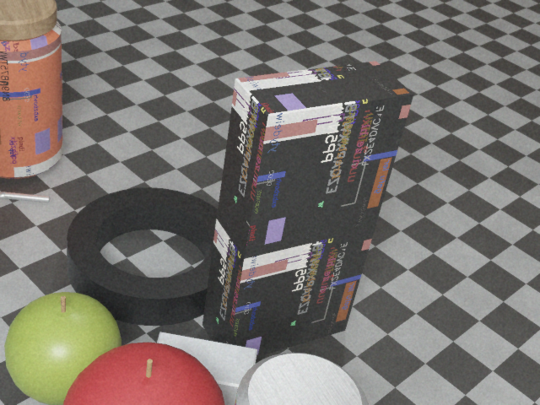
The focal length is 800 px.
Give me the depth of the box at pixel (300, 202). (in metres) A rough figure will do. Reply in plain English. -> Around 0.43 m.
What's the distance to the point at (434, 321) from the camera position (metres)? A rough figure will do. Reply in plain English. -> 0.55 m or so.
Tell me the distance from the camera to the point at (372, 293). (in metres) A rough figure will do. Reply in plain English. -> It's about 0.57 m away.
